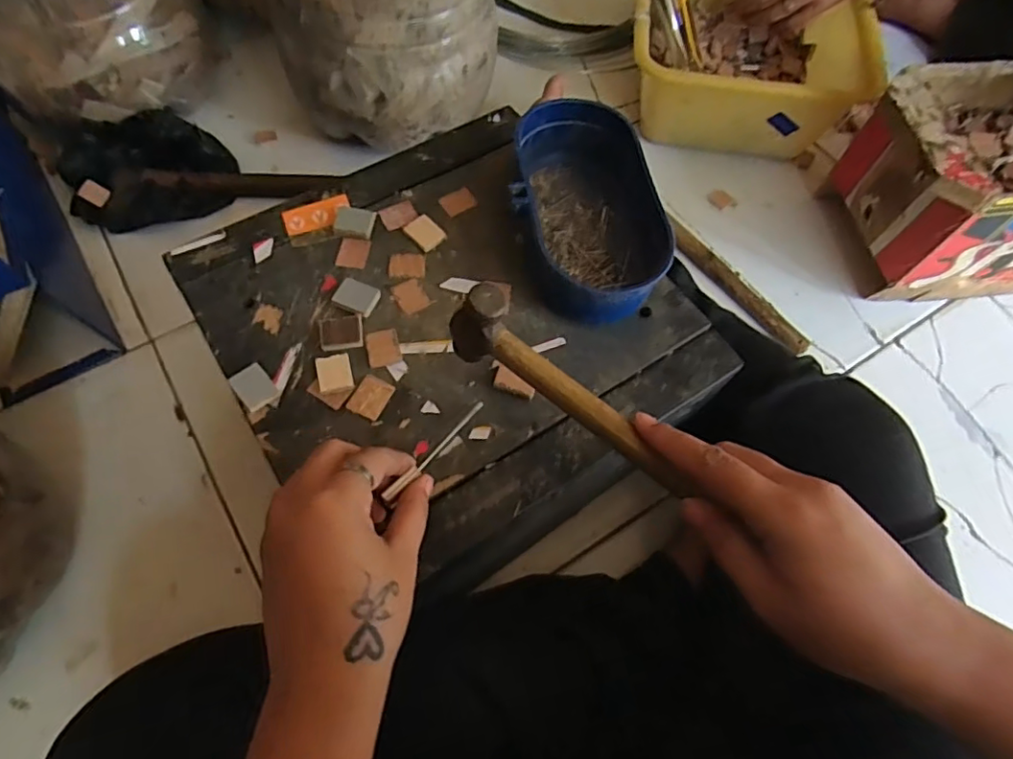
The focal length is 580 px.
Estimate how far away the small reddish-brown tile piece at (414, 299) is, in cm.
37.9
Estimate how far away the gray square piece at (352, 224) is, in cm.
39.9
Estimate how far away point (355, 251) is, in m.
0.390
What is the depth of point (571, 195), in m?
0.364
